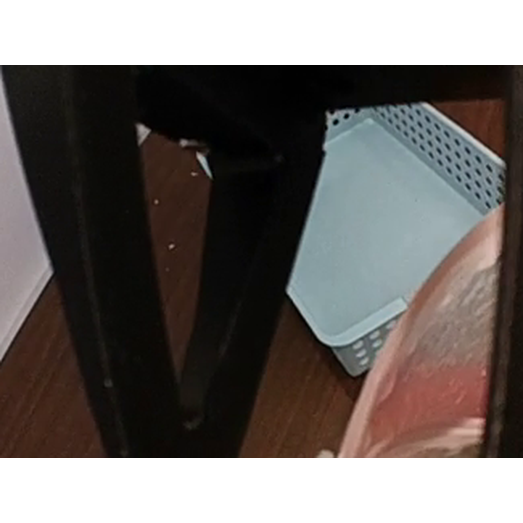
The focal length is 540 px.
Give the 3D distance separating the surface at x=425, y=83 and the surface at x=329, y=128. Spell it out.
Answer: Twenty-one inches.
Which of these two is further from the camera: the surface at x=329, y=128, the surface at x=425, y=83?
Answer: The surface at x=329, y=128.
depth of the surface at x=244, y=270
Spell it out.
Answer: Three inches.
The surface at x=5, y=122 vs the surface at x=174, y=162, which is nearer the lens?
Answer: The surface at x=5, y=122.
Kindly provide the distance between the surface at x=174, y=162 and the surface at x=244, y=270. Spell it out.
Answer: Twenty-five inches.
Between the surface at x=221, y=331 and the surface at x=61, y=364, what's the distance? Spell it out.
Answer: Twenty-one inches.
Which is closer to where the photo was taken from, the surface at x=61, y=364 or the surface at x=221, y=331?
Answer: The surface at x=221, y=331.
